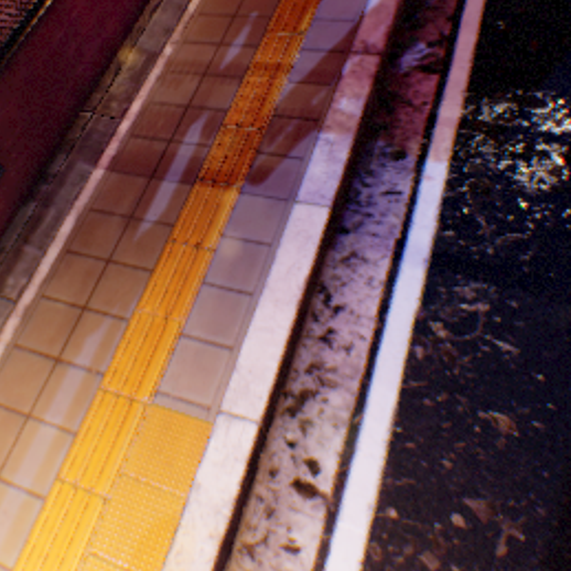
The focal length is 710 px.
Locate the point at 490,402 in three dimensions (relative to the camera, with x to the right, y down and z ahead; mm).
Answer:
(987, 531, 3957)

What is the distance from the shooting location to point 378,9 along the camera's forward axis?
5274 millimetres

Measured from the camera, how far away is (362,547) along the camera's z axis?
3.71 metres

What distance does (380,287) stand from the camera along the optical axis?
14.3ft

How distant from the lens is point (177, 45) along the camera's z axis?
5476 mm

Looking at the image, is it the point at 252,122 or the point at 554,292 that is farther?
the point at 252,122

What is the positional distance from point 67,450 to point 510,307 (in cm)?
252

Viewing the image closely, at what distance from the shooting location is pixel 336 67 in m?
5.04

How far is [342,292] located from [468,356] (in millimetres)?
747

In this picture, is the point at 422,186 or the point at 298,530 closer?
the point at 298,530

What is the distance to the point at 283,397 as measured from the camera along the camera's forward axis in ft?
13.4

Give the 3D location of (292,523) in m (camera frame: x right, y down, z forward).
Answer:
(-0.01, 1.10, 3.79)

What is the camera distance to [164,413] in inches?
155

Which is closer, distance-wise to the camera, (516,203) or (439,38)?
(516,203)

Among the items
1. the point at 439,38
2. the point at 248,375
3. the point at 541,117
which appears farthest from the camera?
the point at 439,38

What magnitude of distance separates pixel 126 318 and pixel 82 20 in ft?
7.72

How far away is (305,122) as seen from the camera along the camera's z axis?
4817mm

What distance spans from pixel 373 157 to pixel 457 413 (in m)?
1.73

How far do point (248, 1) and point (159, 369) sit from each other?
325 centimetres

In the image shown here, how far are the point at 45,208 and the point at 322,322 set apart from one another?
2.07 meters

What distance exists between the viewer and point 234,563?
373 centimetres

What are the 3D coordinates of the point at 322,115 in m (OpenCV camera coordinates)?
(0.25, -1.18, 4.82)

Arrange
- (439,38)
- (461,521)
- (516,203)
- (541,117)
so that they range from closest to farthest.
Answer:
1. (461,521)
2. (516,203)
3. (541,117)
4. (439,38)
